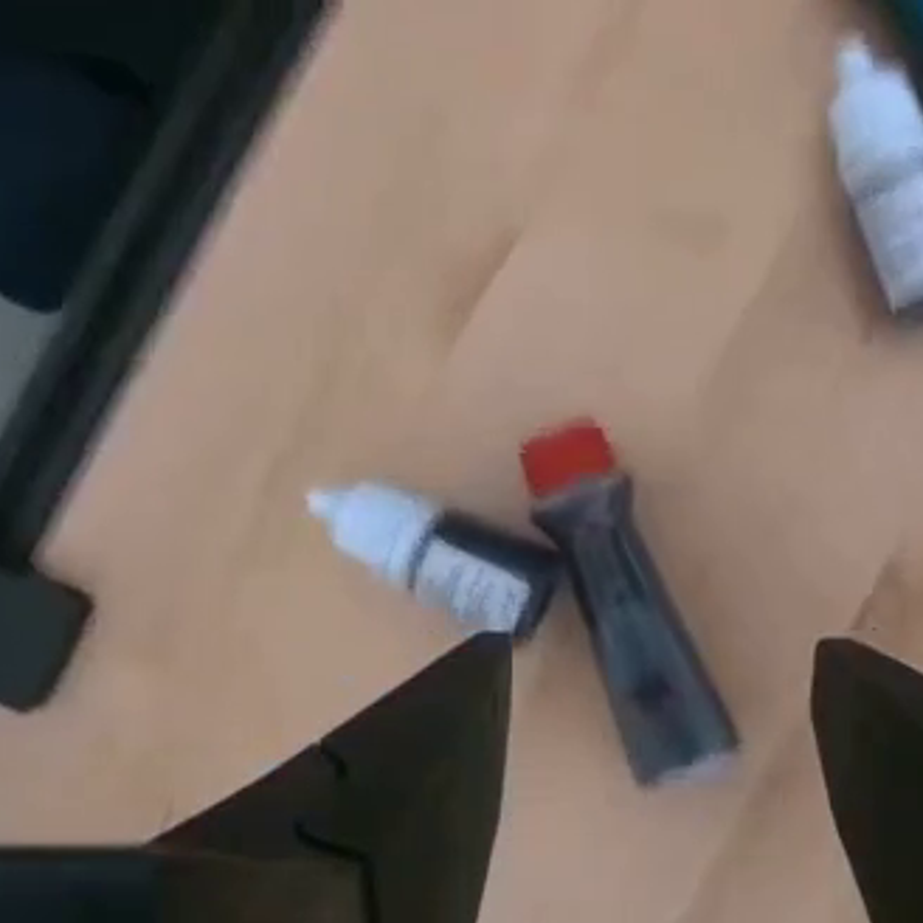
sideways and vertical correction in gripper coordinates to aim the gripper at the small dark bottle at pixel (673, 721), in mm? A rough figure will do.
Right 3 mm, then down 33 mm.

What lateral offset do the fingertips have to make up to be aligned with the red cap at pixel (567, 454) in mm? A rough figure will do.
Left 16 mm.

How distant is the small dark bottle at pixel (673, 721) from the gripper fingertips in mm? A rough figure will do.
50 mm.

